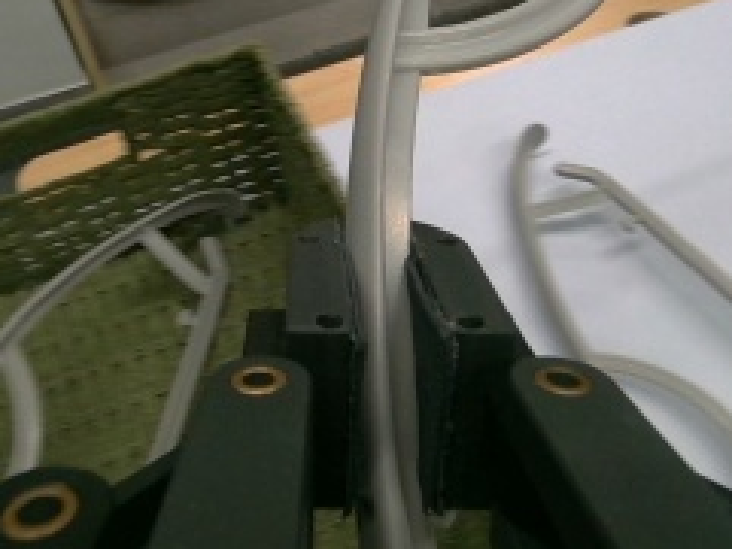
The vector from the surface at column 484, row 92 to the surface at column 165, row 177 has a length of 25.3 cm.
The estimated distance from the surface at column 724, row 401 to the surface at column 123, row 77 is 150.4 cm.
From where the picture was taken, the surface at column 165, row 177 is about 38.0 cm away.
